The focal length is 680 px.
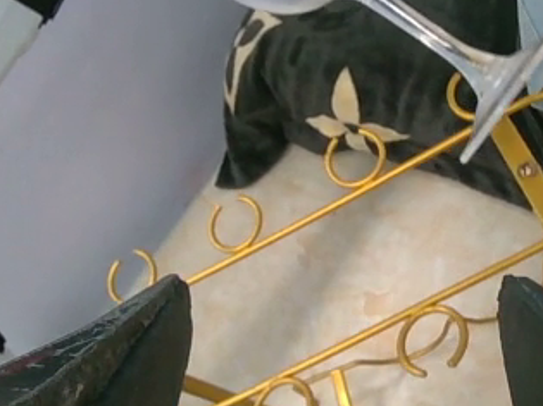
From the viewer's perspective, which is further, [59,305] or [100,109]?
[59,305]

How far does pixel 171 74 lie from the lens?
2.903 ft

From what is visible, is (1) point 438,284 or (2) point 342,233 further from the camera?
(2) point 342,233

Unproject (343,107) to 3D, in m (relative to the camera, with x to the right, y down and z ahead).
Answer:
(0.079, -0.102, 0.718)

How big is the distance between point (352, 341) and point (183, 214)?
25.51 inches

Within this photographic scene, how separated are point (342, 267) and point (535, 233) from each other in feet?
0.706

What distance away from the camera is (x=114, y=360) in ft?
0.341

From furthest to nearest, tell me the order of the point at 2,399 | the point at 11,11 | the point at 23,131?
the point at 23,131 → the point at 11,11 → the point at 2,399

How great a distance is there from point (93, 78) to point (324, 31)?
0.297 m

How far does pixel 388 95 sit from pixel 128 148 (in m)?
0.370

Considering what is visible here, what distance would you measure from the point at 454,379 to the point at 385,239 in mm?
179

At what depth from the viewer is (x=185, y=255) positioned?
35.34 inches

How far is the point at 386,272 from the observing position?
28.28 inches

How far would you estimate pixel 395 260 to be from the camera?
2.360 feet

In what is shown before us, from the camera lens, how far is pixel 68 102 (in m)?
0.822

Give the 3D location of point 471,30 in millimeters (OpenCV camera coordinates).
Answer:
(179, -155, 584)

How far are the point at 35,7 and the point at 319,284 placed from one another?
451mm

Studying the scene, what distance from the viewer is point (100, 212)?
897mm

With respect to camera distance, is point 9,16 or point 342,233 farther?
point 342,233

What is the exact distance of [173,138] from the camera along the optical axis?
36.06 inches

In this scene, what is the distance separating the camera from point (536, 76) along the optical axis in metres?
0.509

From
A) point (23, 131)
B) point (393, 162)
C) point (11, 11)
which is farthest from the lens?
point (23, 131)

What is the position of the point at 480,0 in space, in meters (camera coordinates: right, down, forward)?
(0.185, -0.180, 0.579)
